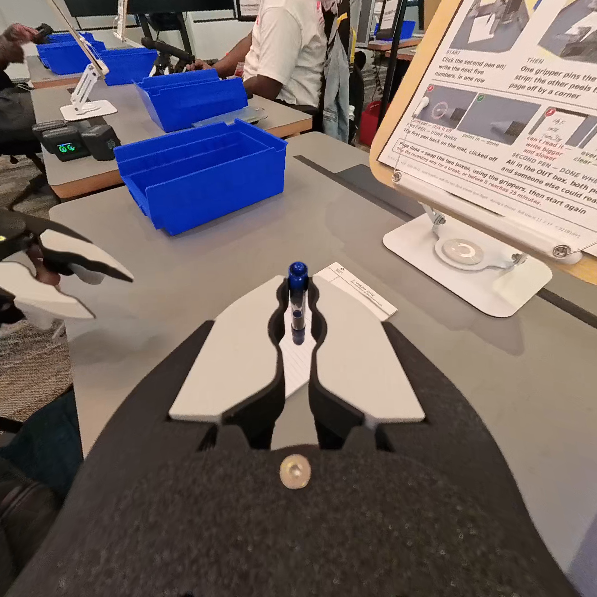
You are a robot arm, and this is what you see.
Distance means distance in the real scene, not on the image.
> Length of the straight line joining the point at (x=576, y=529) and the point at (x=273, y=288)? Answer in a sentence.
The actual distance between the point at (x=576, y=529) and the point at (x=273, y=288) is close to 327 mm.
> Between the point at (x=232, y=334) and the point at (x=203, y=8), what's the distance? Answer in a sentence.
As the crow flies, the point at (x=232, y=334) to the point at (x=203, y=8) is 4397 mm.
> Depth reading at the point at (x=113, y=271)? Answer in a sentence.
Looking through the camera, the point at (x=113, y=271) is about 286 mm away.
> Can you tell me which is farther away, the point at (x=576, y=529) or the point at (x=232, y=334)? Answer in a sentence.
In this photo, of the point at (x=576, y=529) and the point at (x=232, y=334), the more distant one is the point at (x=576, y=529).
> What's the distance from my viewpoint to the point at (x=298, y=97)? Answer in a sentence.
The camera is separated from the point at (x=298, y=97) by 1138 mm.
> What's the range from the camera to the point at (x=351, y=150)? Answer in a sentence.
Seen from the camera, the point at (x=351, y=150) lies at a depth of 722 mm.
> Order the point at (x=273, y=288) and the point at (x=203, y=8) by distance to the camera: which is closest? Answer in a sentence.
Looking at the point at (x=273, y=288) and the point at (x=203, y=8), what sits nearer the lens is the point at (x=273, y=288).
